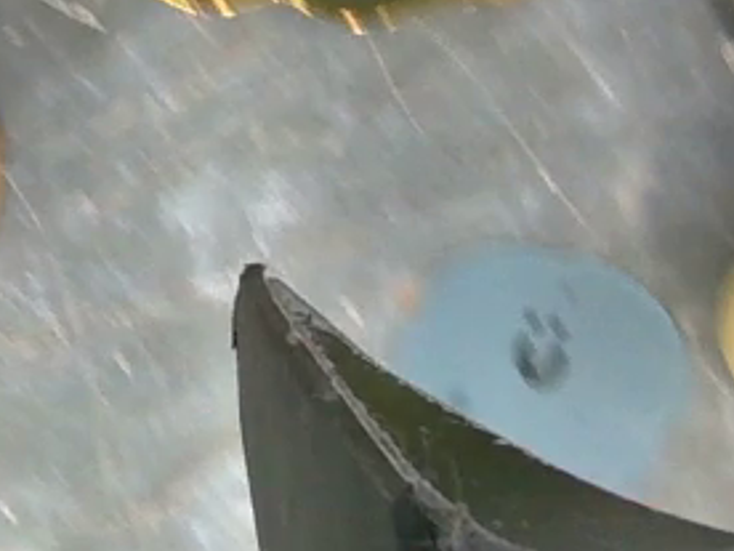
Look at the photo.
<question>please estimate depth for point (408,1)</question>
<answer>~33.9 cm</answer>
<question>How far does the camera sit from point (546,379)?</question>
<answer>~37.5 cm</answer>
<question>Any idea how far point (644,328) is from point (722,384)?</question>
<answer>~2.8 cm</answer>
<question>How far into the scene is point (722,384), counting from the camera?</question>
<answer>~38.5 cm</answer>
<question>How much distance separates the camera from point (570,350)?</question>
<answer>~37.7 cm</answer>
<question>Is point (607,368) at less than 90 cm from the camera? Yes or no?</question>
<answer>yes</answer>
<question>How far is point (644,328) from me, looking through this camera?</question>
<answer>~38.0 cm</answer>
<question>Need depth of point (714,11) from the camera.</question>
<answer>~39.2 cm</answer>
